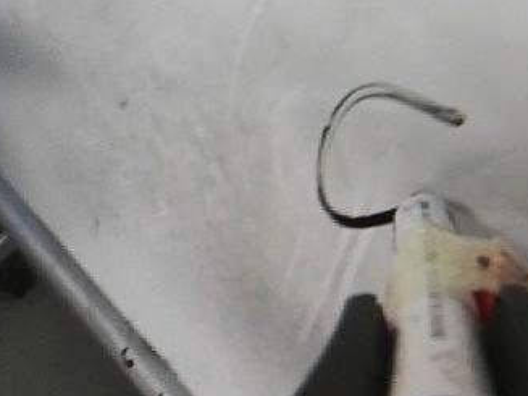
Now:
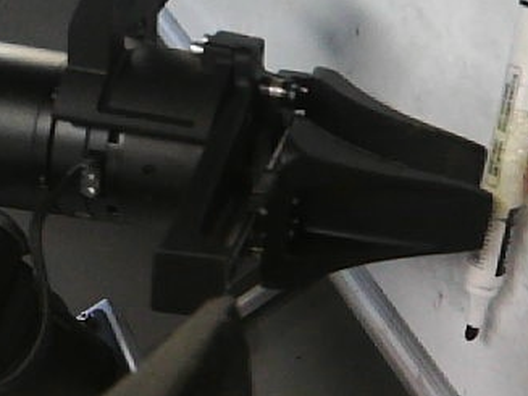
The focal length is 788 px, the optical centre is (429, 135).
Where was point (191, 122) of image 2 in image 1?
moved
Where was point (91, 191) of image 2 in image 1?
moved
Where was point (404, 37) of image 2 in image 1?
out of view
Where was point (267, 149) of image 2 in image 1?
moved
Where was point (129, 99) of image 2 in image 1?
moved
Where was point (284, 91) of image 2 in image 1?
moved
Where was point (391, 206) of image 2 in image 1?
moved
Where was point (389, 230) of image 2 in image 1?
moved
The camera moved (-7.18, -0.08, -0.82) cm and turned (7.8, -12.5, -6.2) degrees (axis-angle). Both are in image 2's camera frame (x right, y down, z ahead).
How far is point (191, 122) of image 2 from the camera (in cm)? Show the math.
Same point in image 1: it moved, so can't triangulate
Estimated depth ≈ 24.8 cm
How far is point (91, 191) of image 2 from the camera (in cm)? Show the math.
Same point in image 1: it moved, so can't triangulate
Estimated depth ≈ 25.1 cm
